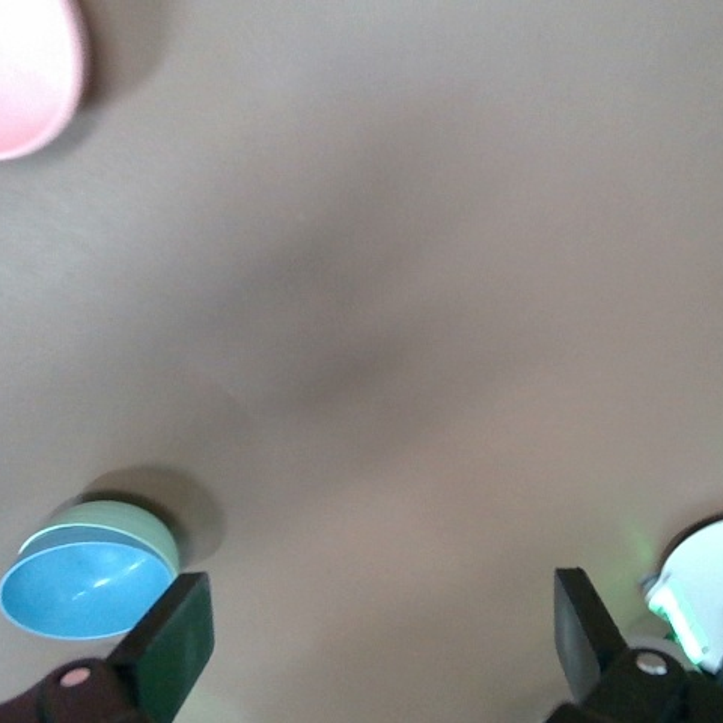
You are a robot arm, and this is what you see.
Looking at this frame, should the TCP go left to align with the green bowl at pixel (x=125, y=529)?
Yep

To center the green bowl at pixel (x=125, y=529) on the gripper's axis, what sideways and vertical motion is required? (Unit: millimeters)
239 to the left and 118 down

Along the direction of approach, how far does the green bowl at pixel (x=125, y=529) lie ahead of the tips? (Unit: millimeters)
318

